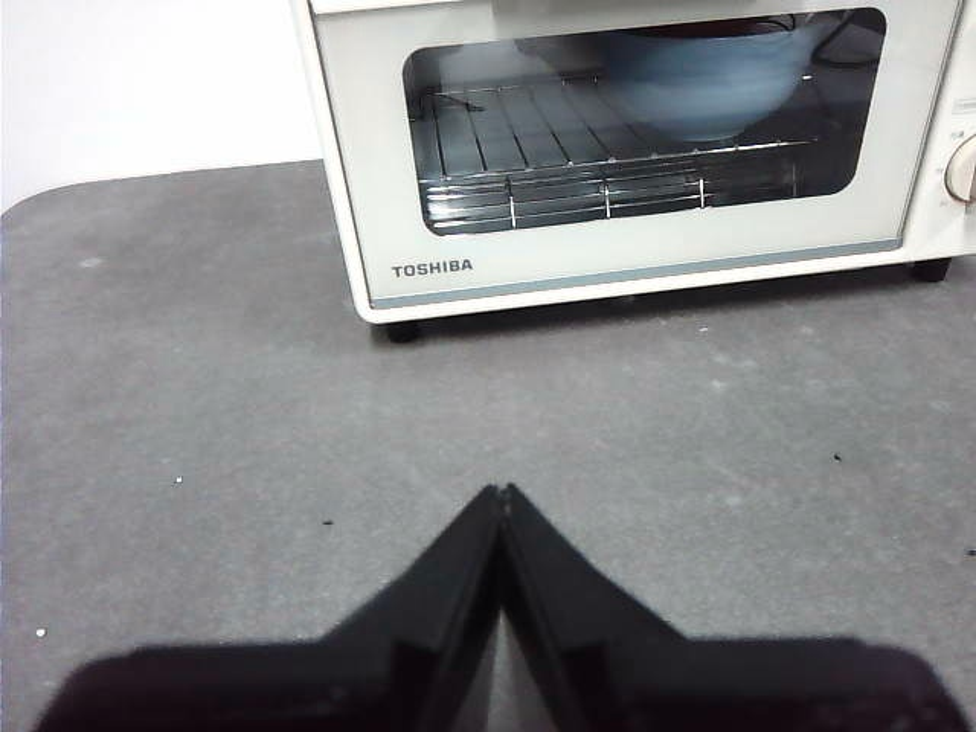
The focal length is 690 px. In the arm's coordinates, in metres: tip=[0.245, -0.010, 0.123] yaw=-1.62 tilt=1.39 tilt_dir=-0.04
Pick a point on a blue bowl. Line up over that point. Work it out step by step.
Blue bowl: at (703, 80)
Going straight down, the gripper lands: below the image
Offset right in the image: about 0.095 m
Offset up in the image: about 0.252 m
Image right, in the arm's axes = (cos(yaw), sin(yaw)) = (cos(-1.62), sin(-1.62)) = (-0.049, -0.999)
Image up, in the arm's axes = (-sin(yaw), cos(yaw)) = (0.999, -0.049)
Move = offset right * image right + offset up * image up = 0.095 * (-0.049, -0.999) + 0.252 * (0.999, -0.049) = (0.247, -0.107) m
New position = tip + move = (0.245, -0.010) + (0.247, -0.107) = (0.492, -0.117) m
Distance to move = sqrt(0.247^2 + (-0.107)^2) = 0.269 m
Lined up to begin with (within 0.02 m)? 0.269 >= 0.02, so no
